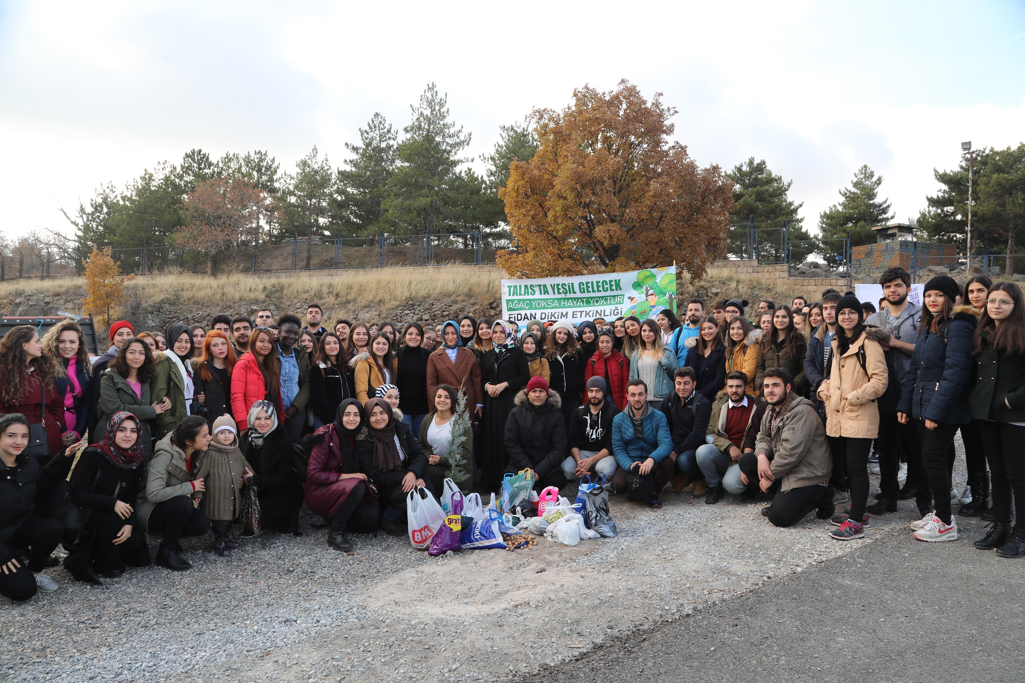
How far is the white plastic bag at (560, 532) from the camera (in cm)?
552.7
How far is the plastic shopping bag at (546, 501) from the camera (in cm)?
611.3
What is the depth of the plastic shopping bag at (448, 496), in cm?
579.3
